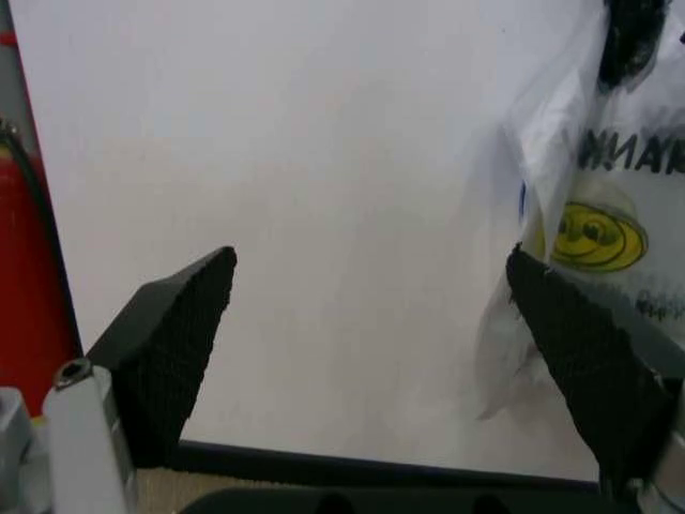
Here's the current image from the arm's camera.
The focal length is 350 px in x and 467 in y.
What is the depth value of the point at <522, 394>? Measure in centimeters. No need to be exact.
Close to 53 centimeters.

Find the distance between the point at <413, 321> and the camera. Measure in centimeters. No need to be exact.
Roughly 52 centimeters from the viewpoint.

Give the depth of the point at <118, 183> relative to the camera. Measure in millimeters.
It's about 521 millimeters away.

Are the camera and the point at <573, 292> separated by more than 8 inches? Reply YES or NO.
NO

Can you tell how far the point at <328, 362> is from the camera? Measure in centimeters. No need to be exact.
Estimated at 56 centimeters.

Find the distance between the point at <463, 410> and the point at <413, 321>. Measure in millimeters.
Somewhere around 141 millimeters.

